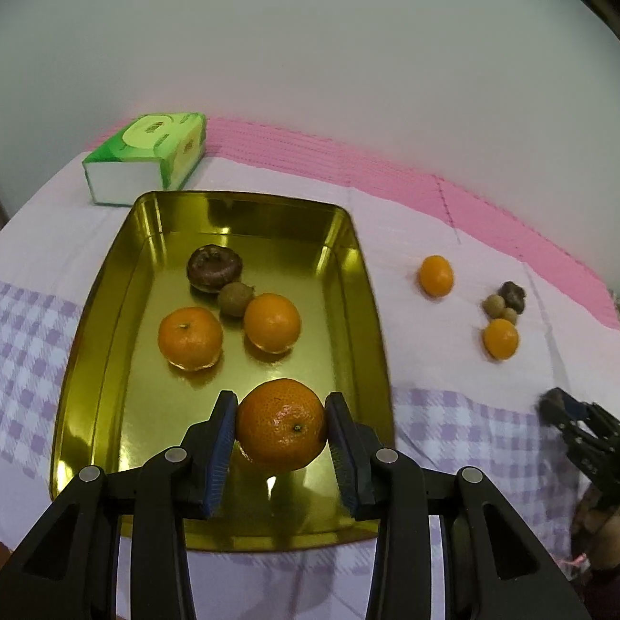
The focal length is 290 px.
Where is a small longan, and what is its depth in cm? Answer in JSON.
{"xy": [234, 299], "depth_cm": 20.1}
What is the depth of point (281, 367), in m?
0.202
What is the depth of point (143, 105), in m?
0.380
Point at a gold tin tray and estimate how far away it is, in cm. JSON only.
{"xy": [102, 363], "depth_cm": 16.9}
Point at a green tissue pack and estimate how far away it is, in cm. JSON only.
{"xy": [145, 153], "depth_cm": 22.0}
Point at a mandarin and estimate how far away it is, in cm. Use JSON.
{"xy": [281, 422], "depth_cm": 9.8}
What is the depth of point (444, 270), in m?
0.240
